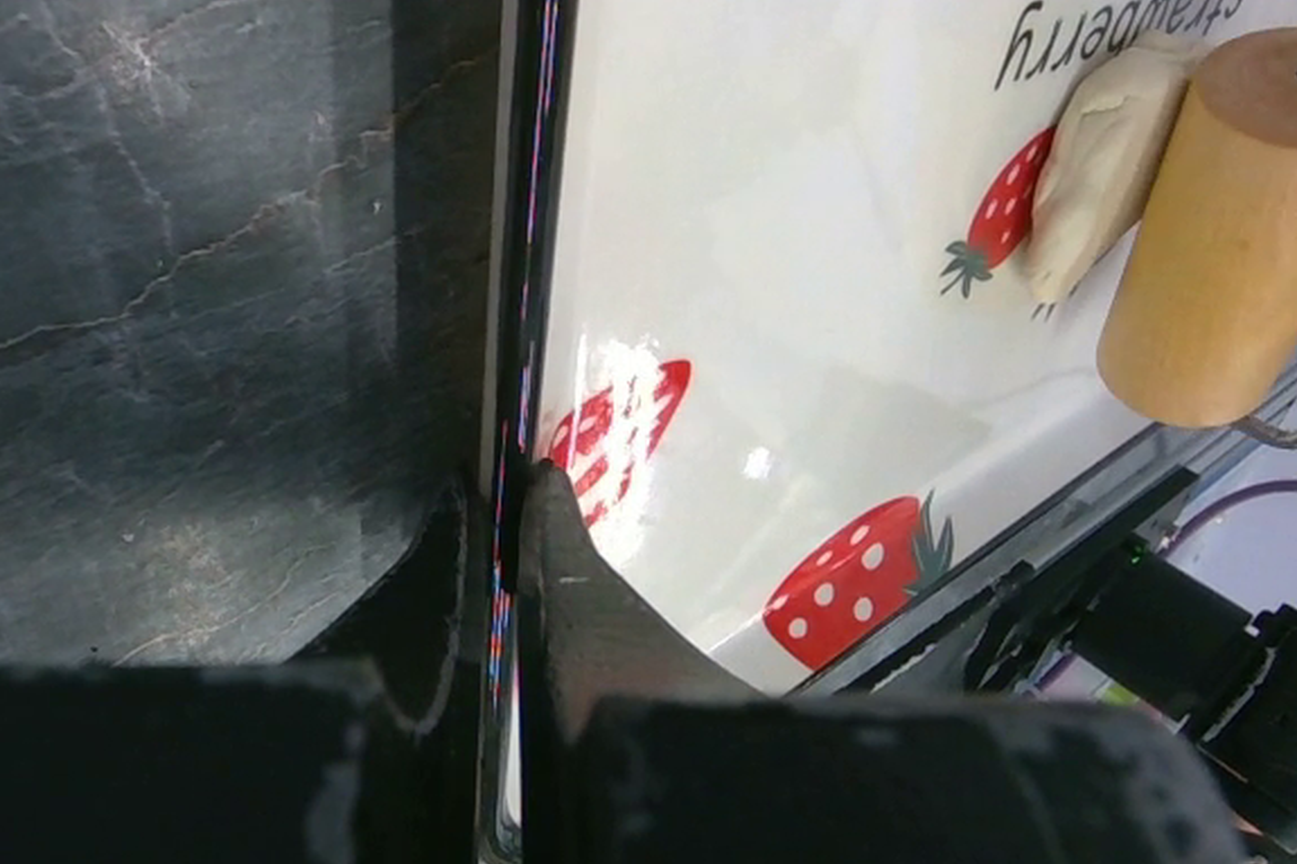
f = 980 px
How long would the dough be if I held it up to a ruler?
Options: 6 centimeters | 4 centimeters
6 centimeters
What's the distance from my viewpoint to the wooden rolling pin?
Options: 19 centimeters | 11 centimeters | 4 centimeters | 7 centimeters
19 centimeters
